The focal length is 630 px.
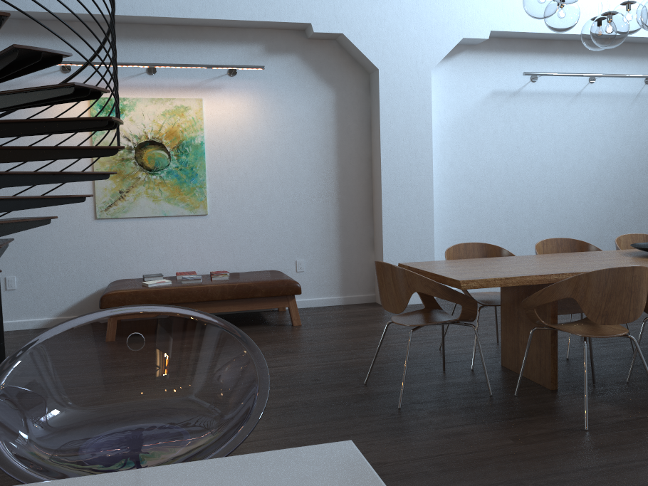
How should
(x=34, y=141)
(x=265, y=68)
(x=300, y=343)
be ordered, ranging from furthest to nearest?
1. (x=265, y=68)
2. (x=34, y=141)
3. (x=300, y=343)

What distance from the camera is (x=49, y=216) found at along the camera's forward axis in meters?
5.70

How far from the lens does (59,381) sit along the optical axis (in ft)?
4.35

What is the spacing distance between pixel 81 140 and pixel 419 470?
16.1ft

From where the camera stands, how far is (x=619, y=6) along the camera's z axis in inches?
175

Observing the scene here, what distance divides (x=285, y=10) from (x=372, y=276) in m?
2.98

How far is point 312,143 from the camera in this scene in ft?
22.5

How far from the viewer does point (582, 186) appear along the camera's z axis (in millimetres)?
7700

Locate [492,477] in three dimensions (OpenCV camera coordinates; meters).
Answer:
(0.73, 1.02, 2.75)

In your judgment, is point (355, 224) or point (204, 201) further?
point (355, 224)

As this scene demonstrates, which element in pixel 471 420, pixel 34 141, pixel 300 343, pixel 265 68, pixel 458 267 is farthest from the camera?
pixel 265 68

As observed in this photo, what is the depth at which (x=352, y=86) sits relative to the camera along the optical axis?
6.91 meters

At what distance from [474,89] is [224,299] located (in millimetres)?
3800

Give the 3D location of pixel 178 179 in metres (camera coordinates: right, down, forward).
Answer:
(-1.50, -0.65, 6.53)

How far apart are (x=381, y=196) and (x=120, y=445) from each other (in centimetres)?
571

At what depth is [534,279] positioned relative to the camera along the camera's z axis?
11.8ft

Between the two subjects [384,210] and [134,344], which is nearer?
[134,344]

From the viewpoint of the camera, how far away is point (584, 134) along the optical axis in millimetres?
7655

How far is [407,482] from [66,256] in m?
4.72

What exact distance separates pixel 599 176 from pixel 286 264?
405cm

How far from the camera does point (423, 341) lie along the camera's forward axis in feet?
17.2

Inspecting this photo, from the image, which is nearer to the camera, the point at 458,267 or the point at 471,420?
the point at 471,420

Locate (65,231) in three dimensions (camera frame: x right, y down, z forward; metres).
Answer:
(-2.56, -0.11, 6.31)
